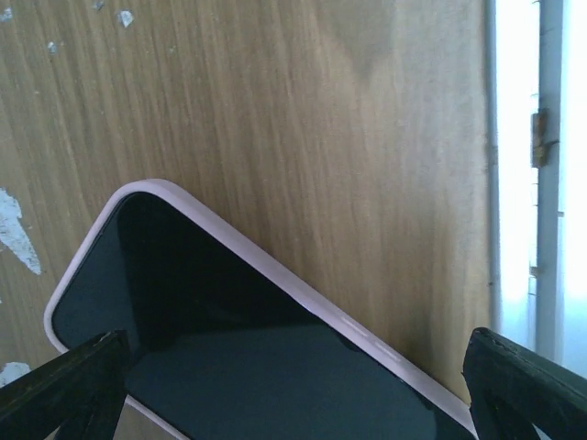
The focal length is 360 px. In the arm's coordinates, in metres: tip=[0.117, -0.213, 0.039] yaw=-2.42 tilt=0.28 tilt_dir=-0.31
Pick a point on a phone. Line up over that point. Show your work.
Phone: at (245, 355)
Going straight down, the gripper lands at: (304, 314)
Error right in the picture ≈ -0.021 m
Error up in the picture ≈ -0.016 m
Picture right, in the arm's axes = (cos(yaw), sin(yaw)) = (cos(-2.42), sin(-2.42)) = (-0.751, -0.661)
Picture up, in the arm's axes = (-sin(yaw), cos(yaw)) = (0.661, -0.751)
Move = error right × picture right + error up × picture up = -0.021 × (-0.751, -0.661) + (-0.016) × (0.661, -0.751) = (0.005, 0.026) m
New position = tip + move = (0.117, -0.213) + (0.005, 0.026) = (0.122, -0.187) m
Length of the move = √(0.005² + 0.026²) = 0.026 m
Lined up to begin with (within 0.02 m)? 0.026 ≥ 0.02, so no
